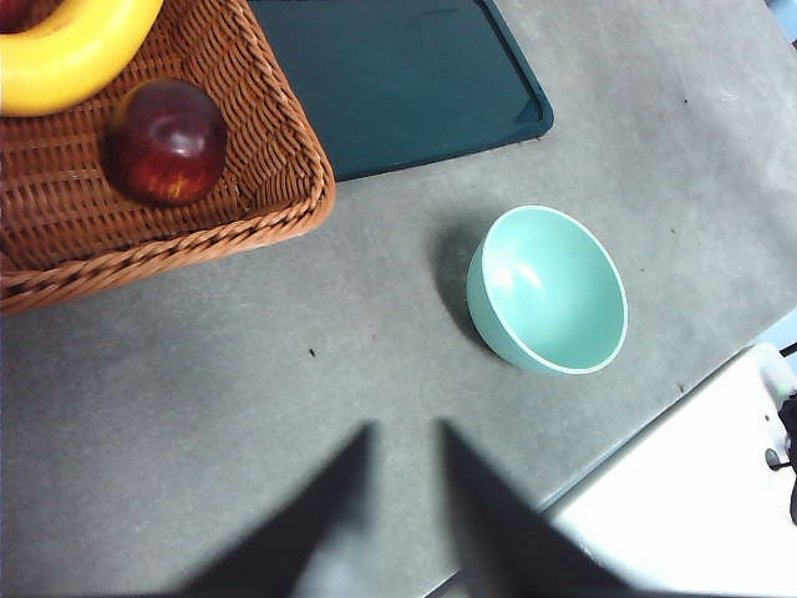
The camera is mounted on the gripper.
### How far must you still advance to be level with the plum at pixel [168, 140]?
About 180 millimeters along the axis.

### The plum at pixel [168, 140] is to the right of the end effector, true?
no

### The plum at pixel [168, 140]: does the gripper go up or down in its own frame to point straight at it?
The gripper should go up.

